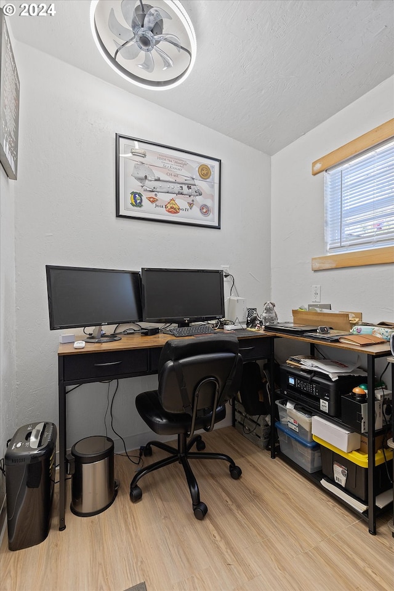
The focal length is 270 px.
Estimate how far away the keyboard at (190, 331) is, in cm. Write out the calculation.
Endpoints: (166, 333), (213, 328)
Physical size ≈ 32.6 cm
Apparent size = √((213 - 166)² + (333 - 328)²) = 47 px
Distance from the camera = focal length · physical size / apparent size = 270 · 32.6 / 47 = 187.3 cm
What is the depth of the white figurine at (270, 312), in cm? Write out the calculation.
Endpoints: (269, 301), (269, 325)
Physical size ≈ 18.8 cm
Apparent size = 325 - 301 = 24 px
Distance from the camera = focal length · physical size / apparent size = 270 · 18.8 / 24 = 211.5 cm
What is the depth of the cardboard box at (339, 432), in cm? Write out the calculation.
Endpoints: (311, 425), (360, 446)
Physical size ≈ 29.8 cm
Apparent size = √((360 - 311)² + (446 - 425)²) = 53 px
Distance from the camera = focal length · physical size / apparent size = 270 · 29.8 / 53 = 151.8 cm
